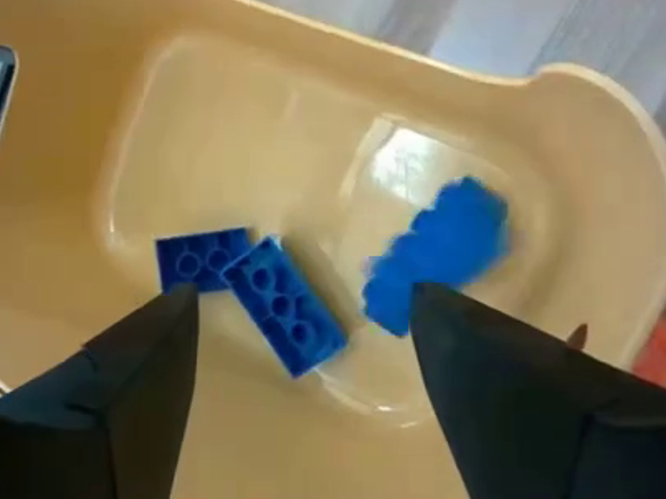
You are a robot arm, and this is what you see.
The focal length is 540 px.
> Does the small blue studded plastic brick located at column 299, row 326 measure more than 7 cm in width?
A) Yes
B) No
B
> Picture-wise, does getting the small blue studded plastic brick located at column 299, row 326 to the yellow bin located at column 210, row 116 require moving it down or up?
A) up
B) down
A
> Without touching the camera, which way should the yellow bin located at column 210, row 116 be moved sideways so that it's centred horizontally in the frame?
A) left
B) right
B
